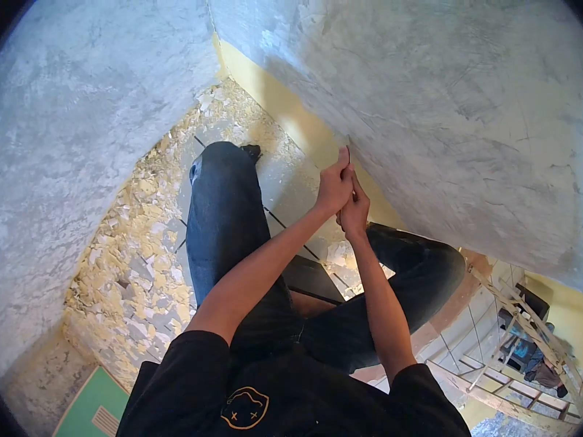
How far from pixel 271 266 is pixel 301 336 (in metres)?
0.19

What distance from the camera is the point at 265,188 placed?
0.86m

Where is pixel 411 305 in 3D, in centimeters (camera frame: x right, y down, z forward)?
(26.5, 19.2, 42.0)

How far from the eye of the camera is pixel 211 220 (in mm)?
322

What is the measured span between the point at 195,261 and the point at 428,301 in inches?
18.79

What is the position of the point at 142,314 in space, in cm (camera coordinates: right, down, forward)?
(-75.1, 47.5, 86.5)

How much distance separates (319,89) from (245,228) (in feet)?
0.97

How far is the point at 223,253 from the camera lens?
33.7cm

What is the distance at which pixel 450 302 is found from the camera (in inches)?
39.35

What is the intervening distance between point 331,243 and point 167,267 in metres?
0.72

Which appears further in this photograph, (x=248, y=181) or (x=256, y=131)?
(x=256, y=131)

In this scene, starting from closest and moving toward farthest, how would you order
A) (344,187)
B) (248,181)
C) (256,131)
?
1. (248,181)
2. (344,187)
3. (256,131)

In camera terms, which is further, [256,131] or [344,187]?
[256,131]

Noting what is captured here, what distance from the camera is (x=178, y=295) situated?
87.7 cm

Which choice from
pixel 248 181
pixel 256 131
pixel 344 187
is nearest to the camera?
pixel 248 181

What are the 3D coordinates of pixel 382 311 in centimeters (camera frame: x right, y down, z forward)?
(17.1, 17.5, 37.3)

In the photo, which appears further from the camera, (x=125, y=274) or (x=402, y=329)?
(x=125, y=274)

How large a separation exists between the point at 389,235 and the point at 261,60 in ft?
2.09

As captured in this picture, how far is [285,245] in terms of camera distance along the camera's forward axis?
1.211 feet

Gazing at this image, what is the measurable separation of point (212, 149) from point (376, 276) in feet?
1.23

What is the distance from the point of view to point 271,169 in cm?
85.6

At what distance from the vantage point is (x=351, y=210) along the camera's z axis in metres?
0.44

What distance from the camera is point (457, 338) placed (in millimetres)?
1050
